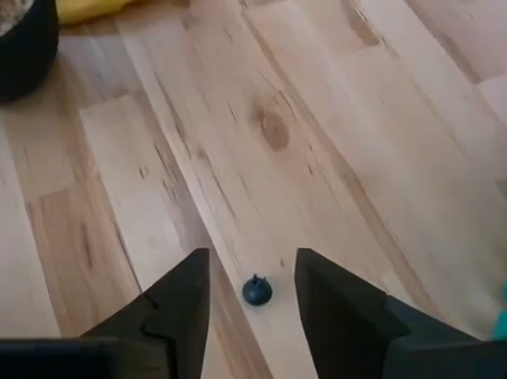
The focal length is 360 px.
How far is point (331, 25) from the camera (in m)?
0.27
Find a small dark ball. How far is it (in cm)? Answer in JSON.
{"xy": [257, 291], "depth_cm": 18.4}
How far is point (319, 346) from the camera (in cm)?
8.7
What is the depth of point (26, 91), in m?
0.22
